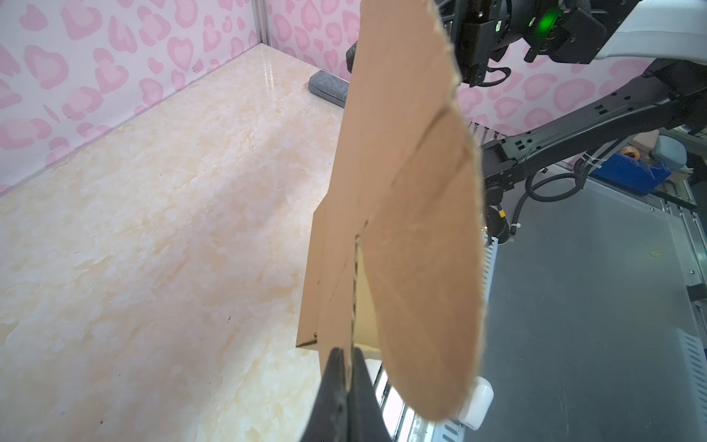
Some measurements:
So how much further back is the surface at column 591, row 376 than the surface at column 485, row 67, then? (in millimetres)
176 millimeters.

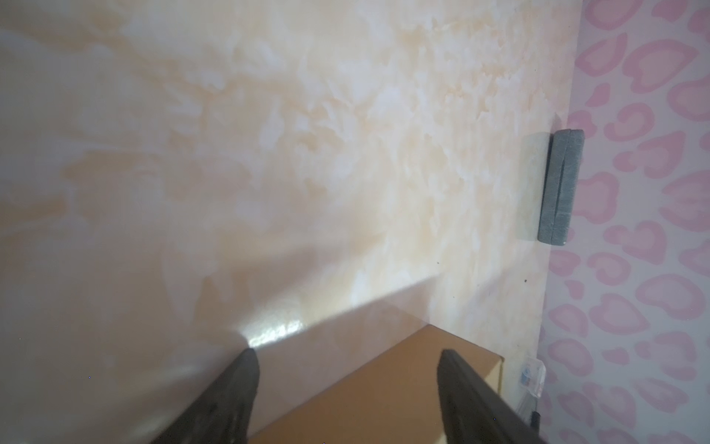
So how much further back is the surface at column 550, row 178 than the surface at column 276, row 371, then? (in millimetres)
267 millimeters.

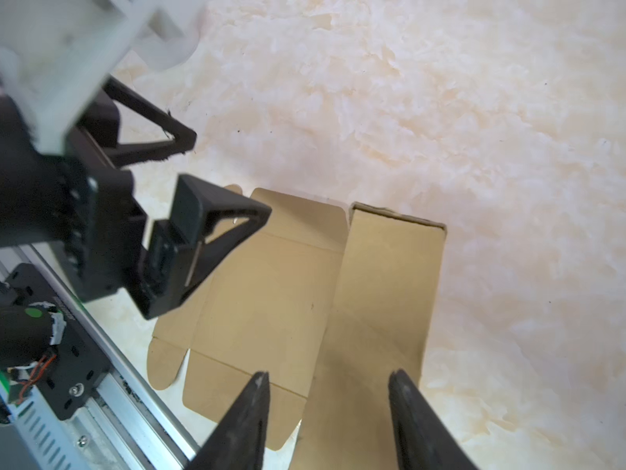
So how much further back is the surface at column 375, row 102 than the surface at column 30, row 208, then? (in millimetres)
227 millimeters.

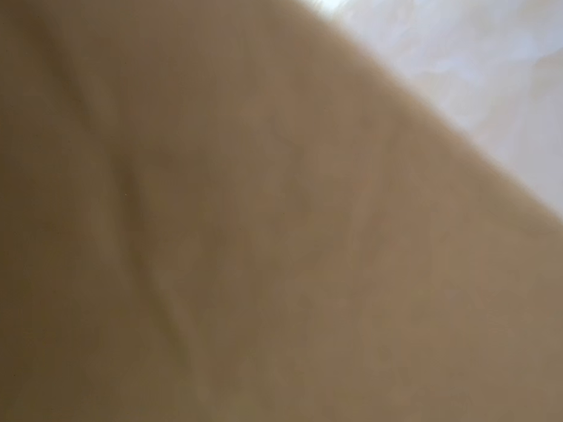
So how much further back is the surface at column 482, row 79 than the surface at column 562, row 186, then? (in millimetres)
26 millimeters.

